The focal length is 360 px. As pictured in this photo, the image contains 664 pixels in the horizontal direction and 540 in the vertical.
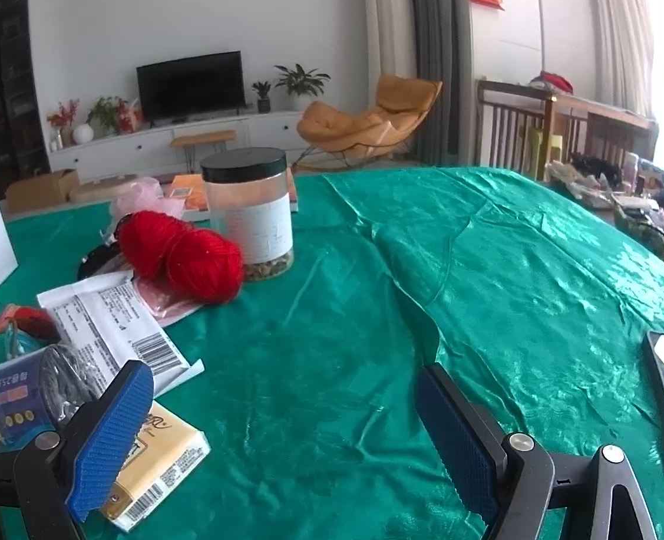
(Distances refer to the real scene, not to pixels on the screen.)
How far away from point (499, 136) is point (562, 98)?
597 millimetres

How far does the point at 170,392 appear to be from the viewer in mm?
220

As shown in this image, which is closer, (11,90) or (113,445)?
(113,445)

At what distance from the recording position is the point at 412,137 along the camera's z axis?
263.0 centimetres

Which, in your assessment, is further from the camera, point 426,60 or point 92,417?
point 426,60

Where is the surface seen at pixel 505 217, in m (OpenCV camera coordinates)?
(0.251, -0.072, 0.476)

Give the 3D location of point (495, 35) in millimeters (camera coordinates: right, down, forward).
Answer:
(1193, -1577, 1943)

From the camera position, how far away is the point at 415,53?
2.40 m

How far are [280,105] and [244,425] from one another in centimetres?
289.2

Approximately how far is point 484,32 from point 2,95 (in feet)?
12.79

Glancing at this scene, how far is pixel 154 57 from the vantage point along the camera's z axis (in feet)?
7.47

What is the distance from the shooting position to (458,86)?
222.2 cm

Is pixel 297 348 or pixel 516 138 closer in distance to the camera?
pixel 297 348

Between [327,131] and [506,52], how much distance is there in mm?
1477

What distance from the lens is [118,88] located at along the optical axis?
2.31 meters

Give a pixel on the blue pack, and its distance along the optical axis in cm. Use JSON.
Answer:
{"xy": [2, 405], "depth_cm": 12.2}

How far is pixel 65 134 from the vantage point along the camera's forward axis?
232.5 cm

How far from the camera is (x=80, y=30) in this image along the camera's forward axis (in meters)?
1.95
